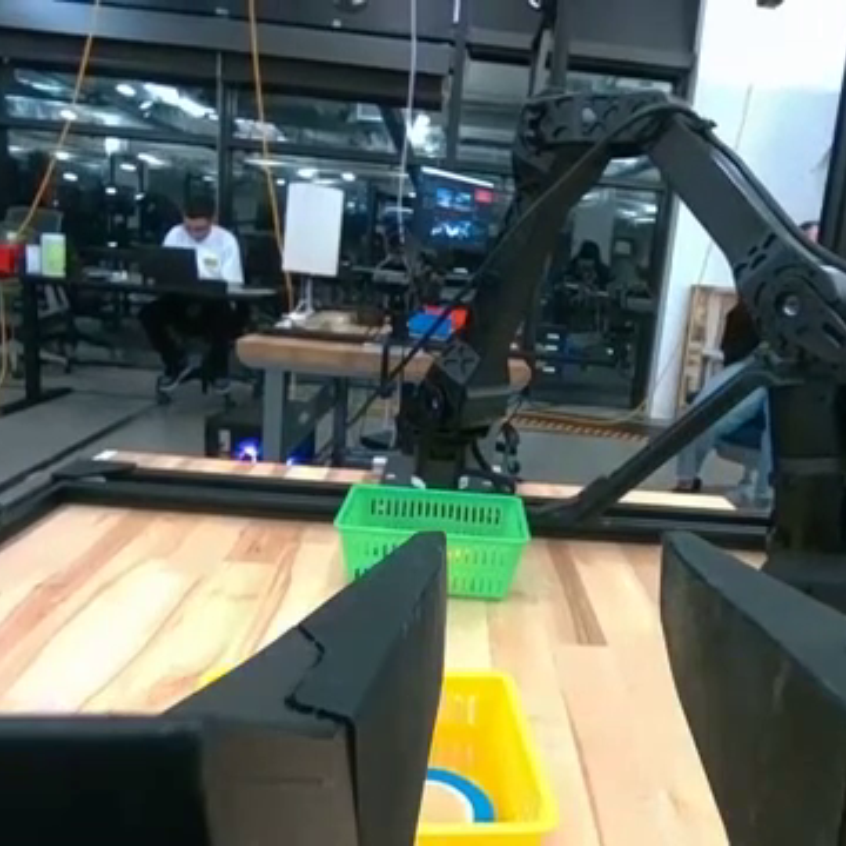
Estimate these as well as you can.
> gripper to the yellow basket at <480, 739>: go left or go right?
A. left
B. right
A.
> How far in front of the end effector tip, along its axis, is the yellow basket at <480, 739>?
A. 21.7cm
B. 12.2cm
A.
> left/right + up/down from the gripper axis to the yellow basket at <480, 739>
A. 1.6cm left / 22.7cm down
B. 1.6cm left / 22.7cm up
A.
